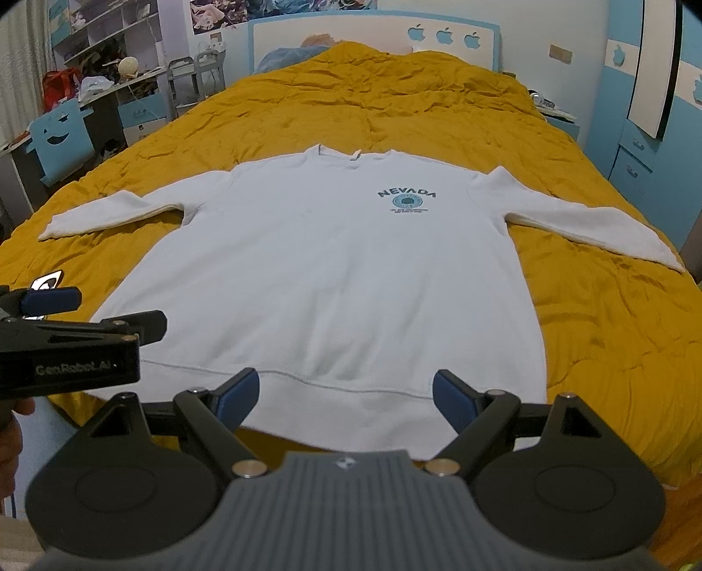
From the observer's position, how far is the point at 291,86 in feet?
4.054

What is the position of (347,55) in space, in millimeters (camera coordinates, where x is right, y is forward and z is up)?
(2, 1332, 1224)

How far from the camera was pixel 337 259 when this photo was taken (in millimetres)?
374

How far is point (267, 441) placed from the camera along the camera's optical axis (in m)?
0.236

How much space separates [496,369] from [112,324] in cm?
28.2

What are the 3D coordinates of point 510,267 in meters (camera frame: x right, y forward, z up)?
(0.199, 0.364, 0.036)

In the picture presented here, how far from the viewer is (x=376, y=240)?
42.1 centimetres

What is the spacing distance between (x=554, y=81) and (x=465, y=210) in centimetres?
205.1

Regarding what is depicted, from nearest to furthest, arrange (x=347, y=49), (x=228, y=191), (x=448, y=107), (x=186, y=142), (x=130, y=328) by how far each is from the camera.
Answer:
(x=130, y=328), (x=228, y=191), (x=186, y=142), (x=448, y=107), (x=347, y=49)

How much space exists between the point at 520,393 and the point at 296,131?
0.847m

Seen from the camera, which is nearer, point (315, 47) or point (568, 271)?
point (568, 271)

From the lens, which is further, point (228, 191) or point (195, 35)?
point (195, 35)

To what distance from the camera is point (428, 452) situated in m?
0.220

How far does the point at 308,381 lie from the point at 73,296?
0.694 ft

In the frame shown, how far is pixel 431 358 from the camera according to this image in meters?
0.273

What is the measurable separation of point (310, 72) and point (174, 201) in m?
1.212

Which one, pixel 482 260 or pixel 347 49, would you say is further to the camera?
pixel 347 49

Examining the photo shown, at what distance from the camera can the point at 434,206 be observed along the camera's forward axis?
0.505 metres

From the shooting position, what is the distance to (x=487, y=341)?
0.282m

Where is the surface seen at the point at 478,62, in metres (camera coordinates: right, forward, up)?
(0.813, 1.518, 1.447)

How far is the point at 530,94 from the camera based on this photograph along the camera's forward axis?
1393 mm

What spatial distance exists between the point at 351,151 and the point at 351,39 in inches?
60.00

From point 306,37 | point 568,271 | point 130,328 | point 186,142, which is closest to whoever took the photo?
point 130,328
